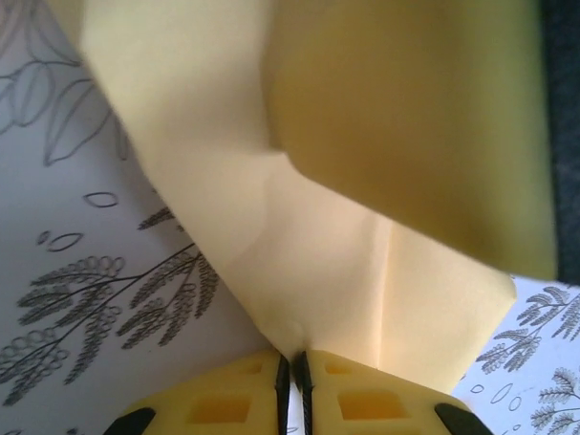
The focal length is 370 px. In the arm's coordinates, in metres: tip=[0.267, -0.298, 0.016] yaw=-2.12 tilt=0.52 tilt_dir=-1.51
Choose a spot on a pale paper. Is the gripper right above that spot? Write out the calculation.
Pale paper: at (299, 252)
Where the gripper would land: (294, 366)
Gap right in the image ≈ 0.001 m
Gap up in the image ≈ 0.030 m
Image right, in the arm's axes = (cos(yaw), sin(yaw)) = (cos(-2.12), sin(-2.12)) = (-0.522, -0.853)
Image up, in the arm's axes = (-sin(yaw), cos(yaw)) = (0.853, -0.522)
Move = gap right · image right + gap up · image up = 0.001 · (-0.522, -0.853) + 0.030 · (0.853, -0.522) = (0.025, -0.017) m
Target = tip + move = (0.267, -0.298) + (0.025, -0.017) = (0.292, -0.315) m
Length of the move = √(0.025² + (-0.017)²) = 0.030 m
Lined up (within 0.02 m)? 0.030 ≥ 0.02, so no
